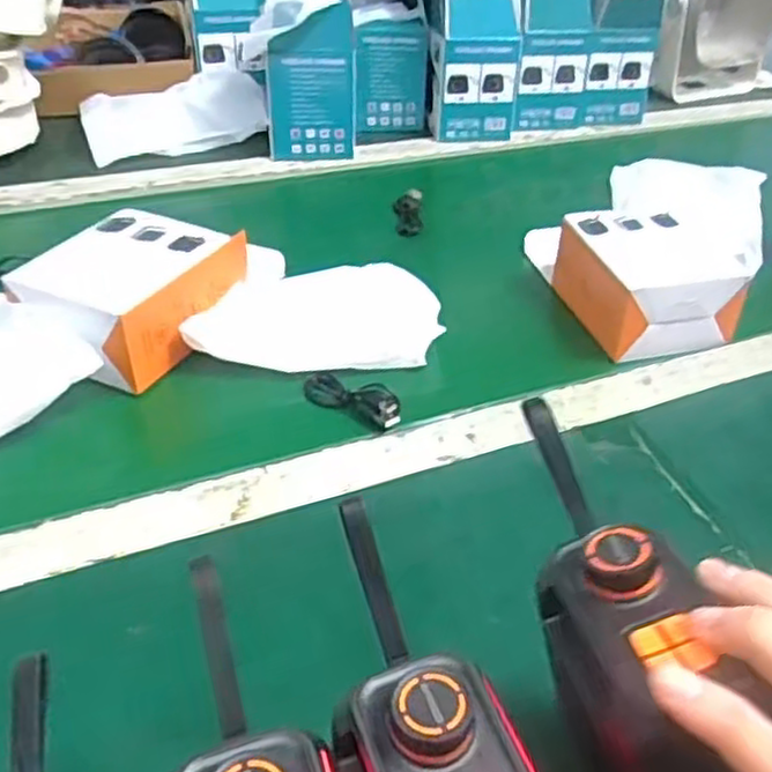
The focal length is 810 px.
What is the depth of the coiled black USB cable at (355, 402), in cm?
52.3
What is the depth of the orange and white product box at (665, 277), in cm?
61.3
